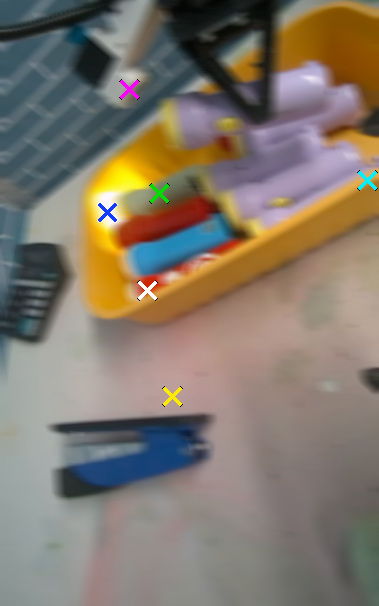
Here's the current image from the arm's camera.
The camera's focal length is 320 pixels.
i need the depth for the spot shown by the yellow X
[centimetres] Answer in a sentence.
The spot shown by the yellow X sits 31.5 cm from the camera.
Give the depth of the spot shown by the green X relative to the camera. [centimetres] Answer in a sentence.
The distance from the camera to the spot shown by the green X is 36.8 cm.
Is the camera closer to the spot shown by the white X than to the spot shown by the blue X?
yes
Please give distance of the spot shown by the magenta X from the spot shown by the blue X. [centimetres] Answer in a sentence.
The spot shown by the magenta X and the spot shown by the blue X are 19.7 cm apart.
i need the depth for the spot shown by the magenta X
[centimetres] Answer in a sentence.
The spot shown by the magenta X sits 21.7 cm from the camera.
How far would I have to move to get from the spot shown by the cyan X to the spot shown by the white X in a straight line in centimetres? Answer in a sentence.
The Euclidean distance from the spot shown by the cyan X to the spot shown by the white X measures 19.2 cm.
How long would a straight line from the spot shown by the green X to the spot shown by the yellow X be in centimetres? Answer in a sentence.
The actual distance between the spot shown by the green X and the spot shown by the yellow X is close to 22.3 cm.
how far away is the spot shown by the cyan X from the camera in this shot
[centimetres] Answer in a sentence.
The camera is separated from the spot shown by the cyan X by 20.4 cm.
